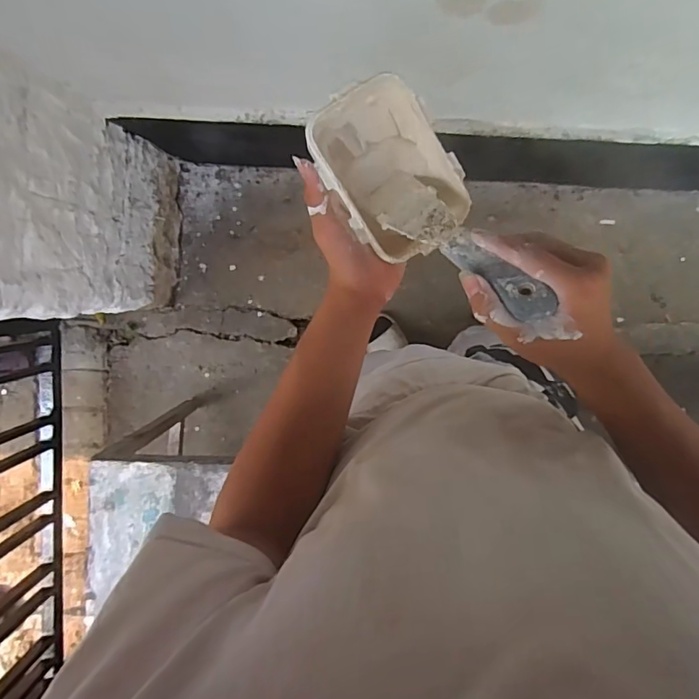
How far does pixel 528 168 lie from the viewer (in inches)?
53.31

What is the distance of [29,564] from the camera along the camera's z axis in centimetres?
152.8

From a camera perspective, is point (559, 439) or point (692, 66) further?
point (692, 66)

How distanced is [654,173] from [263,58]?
1156mm

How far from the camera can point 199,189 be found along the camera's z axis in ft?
4.619

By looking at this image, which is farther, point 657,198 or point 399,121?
point 657,198

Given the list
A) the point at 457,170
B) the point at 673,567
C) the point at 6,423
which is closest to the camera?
the point at 673,567

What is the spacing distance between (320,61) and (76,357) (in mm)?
1093

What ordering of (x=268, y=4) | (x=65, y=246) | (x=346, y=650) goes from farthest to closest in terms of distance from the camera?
(x=65, y=246) > (x=268, y=4) > (x=346, y=650)

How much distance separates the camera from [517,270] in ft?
1.112

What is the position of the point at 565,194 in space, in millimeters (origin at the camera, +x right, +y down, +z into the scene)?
(650, -467, 1399)

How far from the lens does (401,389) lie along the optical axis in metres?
0.488

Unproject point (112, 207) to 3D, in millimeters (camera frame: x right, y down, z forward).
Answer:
(-509, -312, 1087)

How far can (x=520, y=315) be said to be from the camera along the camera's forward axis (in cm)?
33.2

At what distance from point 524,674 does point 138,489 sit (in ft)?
2.935

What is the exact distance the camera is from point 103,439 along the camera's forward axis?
151.5cm

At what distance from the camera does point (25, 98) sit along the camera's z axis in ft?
2.662

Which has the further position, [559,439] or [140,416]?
[140,416]

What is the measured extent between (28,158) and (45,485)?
884mm

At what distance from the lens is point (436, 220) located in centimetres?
39.4

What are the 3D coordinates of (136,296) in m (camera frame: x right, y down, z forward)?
(-0.514, -0.136, 1.239)

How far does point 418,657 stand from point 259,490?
223 mm

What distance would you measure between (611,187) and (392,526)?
1.481m
